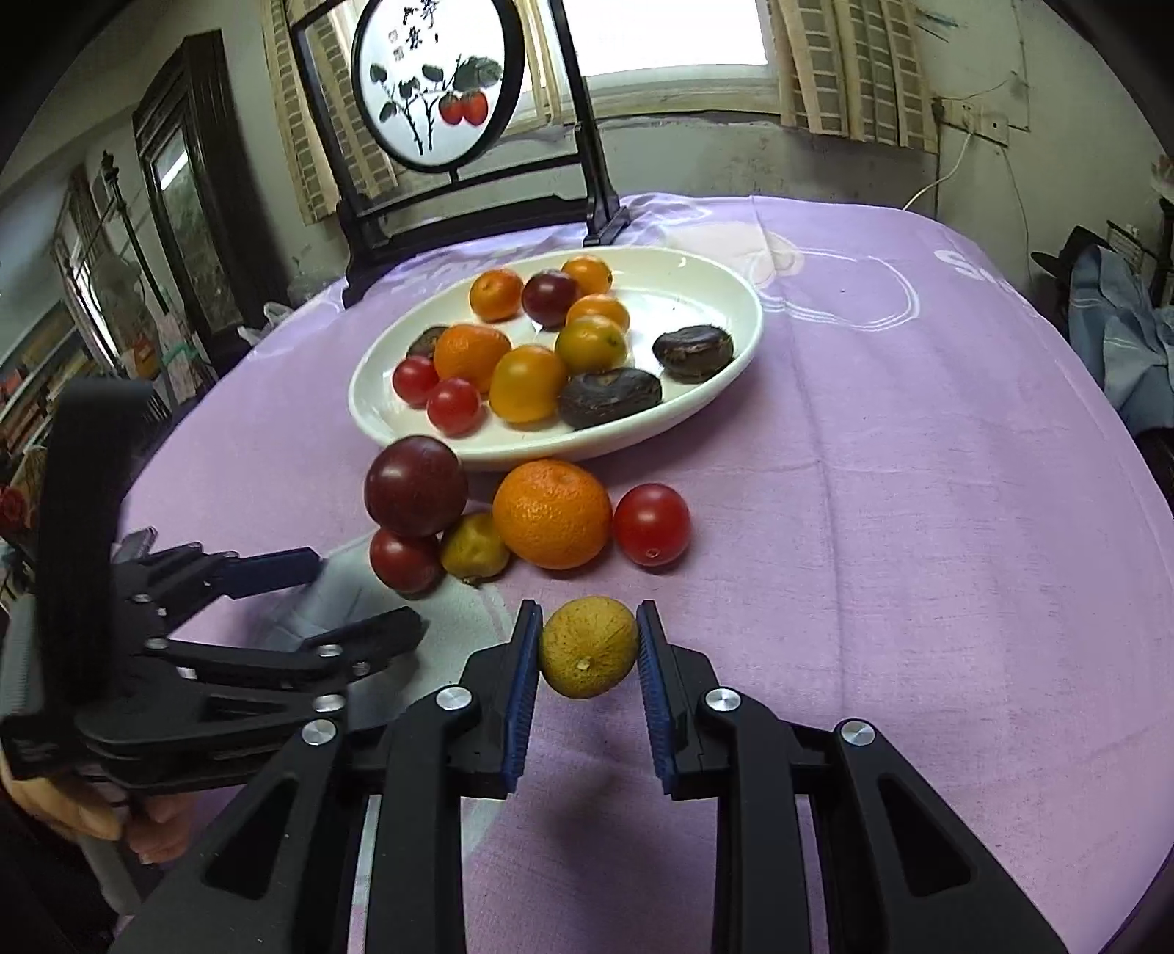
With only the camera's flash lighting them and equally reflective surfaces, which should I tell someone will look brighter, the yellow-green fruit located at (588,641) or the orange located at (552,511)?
the yellow-green fruit

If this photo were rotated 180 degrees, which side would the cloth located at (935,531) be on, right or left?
left

